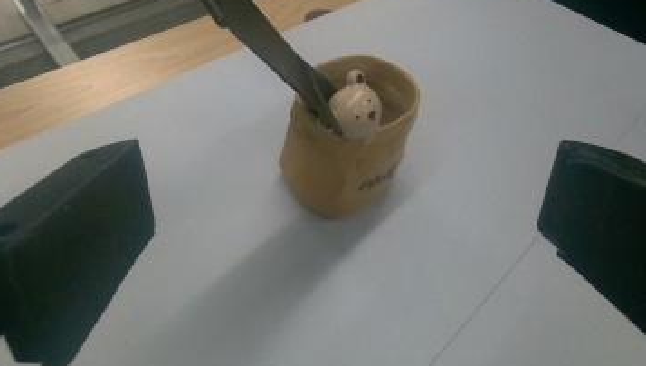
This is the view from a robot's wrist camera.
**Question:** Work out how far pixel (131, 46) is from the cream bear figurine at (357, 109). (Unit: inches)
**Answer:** 12.4 inches

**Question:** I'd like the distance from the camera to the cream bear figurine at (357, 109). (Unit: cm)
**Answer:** 19.2 centimeters

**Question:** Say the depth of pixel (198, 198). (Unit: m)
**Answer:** 0.271 meters

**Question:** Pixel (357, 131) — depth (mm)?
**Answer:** 196 millimeters

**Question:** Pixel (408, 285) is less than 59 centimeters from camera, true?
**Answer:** Yes

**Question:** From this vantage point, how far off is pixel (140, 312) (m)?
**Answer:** 0.220 meters

